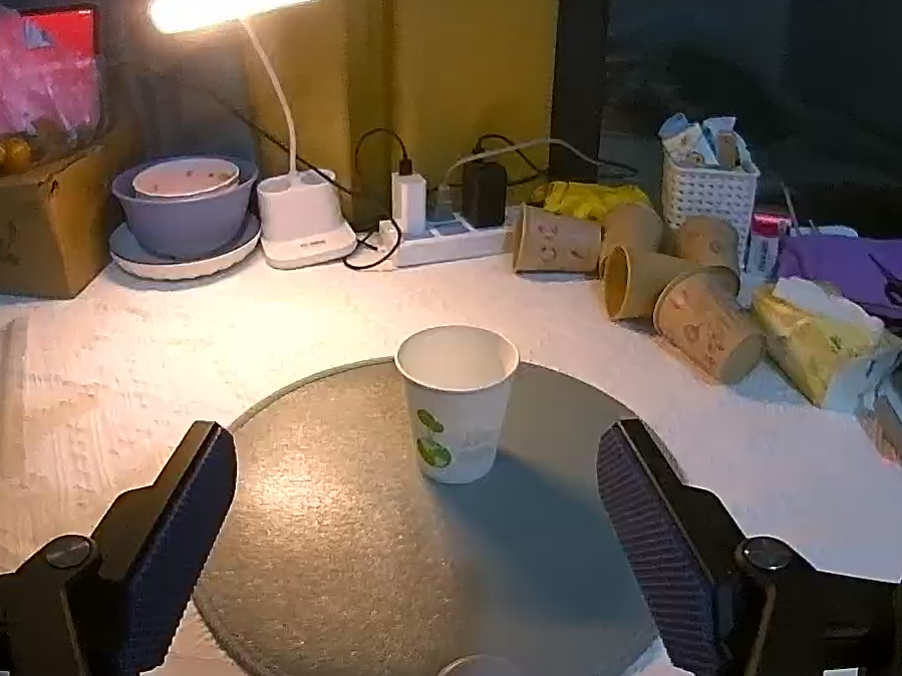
A graduated filter darkens the photo progressively toward its bottom edge. Which of the grey round disc or the white paper cup gets darkened more?
the grey round disc

Looking from the bottom of the picture upward, is the grey round disc seen earlier than the white paper cup?
yes

